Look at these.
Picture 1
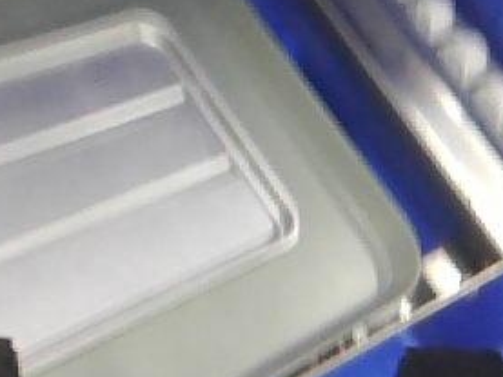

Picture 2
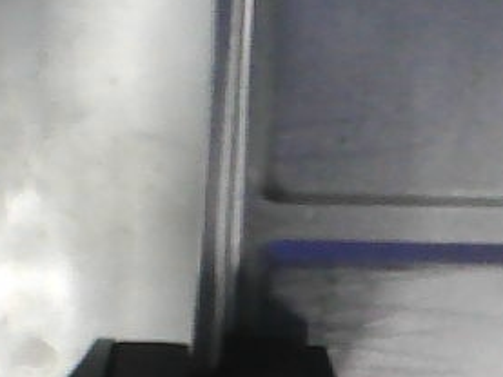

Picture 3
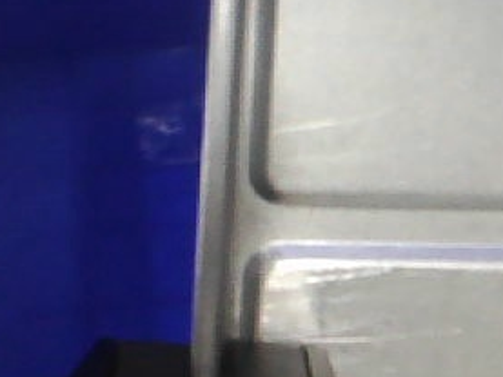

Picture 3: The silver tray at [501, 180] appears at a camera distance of 13.1 cm.
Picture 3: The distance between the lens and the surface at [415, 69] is 12.8 cm.
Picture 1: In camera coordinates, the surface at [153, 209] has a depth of 41.9 cm.
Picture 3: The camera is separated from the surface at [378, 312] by 12.9 cm.
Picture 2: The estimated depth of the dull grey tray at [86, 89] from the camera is 27.4 cm.
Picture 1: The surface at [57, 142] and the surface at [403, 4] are 24.5 cm apart.
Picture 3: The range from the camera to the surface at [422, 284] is 13.0 cm.
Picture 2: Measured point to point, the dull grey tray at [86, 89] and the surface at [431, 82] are 16.7 cm apart.
